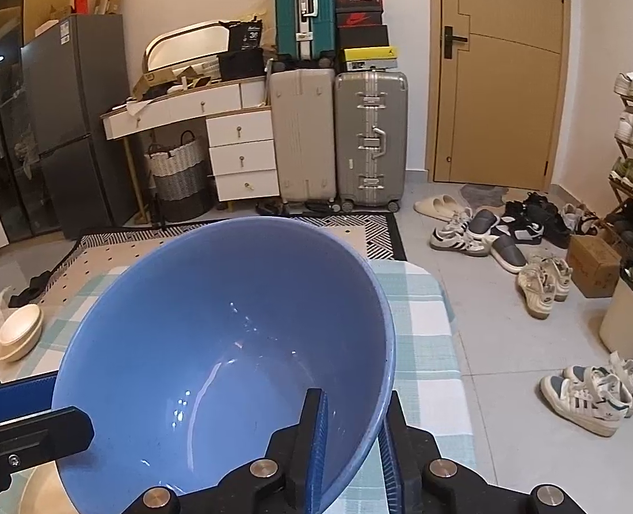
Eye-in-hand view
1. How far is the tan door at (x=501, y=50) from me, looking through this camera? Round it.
75 inches
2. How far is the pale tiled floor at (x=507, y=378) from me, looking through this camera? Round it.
38 inches
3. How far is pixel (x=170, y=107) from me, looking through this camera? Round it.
71 inches
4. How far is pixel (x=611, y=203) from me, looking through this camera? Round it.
62 inches
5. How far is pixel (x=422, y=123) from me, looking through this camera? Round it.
90 inches
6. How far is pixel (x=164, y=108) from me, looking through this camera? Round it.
72 inches
